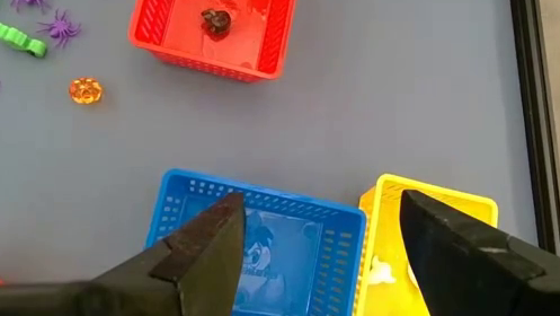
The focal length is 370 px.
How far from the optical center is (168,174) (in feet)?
0.818

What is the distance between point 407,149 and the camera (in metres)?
0.357

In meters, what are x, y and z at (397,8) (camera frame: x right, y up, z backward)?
(0.124, 0.157, -0.378)

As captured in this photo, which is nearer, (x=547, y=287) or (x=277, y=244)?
(x=547, y=287)

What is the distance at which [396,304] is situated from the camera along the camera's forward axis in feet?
1.089

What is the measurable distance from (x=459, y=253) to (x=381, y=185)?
21.3 centimetres

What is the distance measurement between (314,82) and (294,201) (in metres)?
0.128

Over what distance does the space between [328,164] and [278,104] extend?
0.234ft

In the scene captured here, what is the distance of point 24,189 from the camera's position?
28.0 centimetres

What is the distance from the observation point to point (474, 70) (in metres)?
0.390

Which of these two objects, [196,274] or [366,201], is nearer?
[196,274]

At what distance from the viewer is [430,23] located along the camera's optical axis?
0.385 meters

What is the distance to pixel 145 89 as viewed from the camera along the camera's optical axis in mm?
310

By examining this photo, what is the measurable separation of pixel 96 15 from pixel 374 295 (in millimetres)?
344

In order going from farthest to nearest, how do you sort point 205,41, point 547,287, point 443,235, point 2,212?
point 205,41
point 2,212
point 443,235
point 547,287

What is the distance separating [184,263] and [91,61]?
29.3cm

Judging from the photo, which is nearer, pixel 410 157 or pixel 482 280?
pixel 482 280

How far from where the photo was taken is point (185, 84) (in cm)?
31.8

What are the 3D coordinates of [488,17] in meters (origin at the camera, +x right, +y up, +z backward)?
(0.237, 0.159, -0.404)

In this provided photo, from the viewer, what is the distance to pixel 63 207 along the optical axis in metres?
0.285

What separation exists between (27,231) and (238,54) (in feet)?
0.719

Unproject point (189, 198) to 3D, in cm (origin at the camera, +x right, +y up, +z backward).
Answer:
(-7.4, -3.3, -30.1)

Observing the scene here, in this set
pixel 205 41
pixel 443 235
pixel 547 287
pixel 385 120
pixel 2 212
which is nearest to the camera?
pixel 547 287
